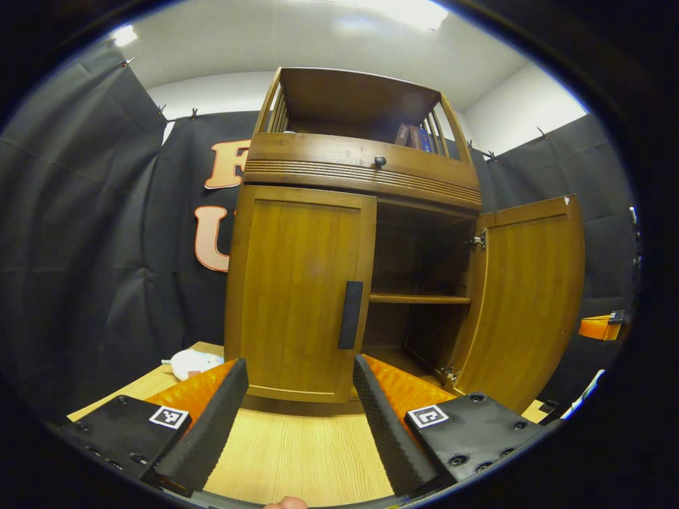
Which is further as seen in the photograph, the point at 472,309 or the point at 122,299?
the point at 122,299

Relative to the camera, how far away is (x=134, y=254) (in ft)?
2.195

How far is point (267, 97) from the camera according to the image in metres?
0.483

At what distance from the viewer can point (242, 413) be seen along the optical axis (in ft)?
1.241

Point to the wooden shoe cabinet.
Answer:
[343,170]

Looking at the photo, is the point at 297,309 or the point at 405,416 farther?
the point at 297,309

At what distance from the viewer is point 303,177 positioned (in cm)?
43.7

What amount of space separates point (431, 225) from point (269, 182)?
0.504 m

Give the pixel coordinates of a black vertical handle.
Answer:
(351,314)

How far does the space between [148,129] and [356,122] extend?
102.3cm

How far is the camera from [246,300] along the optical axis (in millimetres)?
406

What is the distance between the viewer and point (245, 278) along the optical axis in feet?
1.332

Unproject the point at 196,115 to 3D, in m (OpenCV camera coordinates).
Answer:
(-0.764, -0.930, 0.867)

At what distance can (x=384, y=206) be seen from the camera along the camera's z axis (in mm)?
496

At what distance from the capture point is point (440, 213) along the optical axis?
0.489m

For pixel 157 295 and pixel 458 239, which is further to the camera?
pixel 157 295

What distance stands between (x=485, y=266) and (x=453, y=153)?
68.7 centimetres

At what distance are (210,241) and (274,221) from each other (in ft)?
1.980

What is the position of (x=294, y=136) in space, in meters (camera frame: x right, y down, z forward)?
(-0.091, -0.311, 0.452)

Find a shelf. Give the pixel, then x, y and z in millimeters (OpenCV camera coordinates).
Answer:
(419, 299), at (181, 110, 473)
